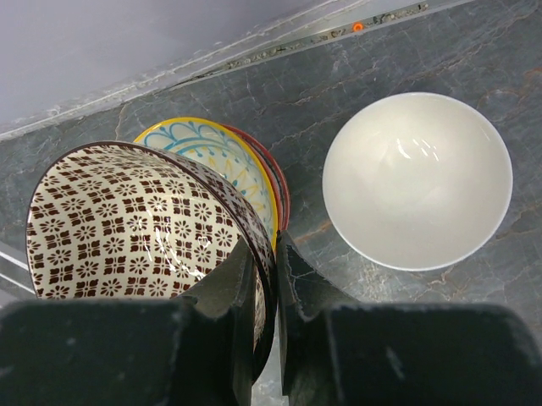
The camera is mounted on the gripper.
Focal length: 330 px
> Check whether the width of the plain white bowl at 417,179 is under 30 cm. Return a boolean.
True
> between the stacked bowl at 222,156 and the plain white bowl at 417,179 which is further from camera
The plain white bowl.
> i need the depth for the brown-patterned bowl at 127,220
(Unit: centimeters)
16.7 cm.
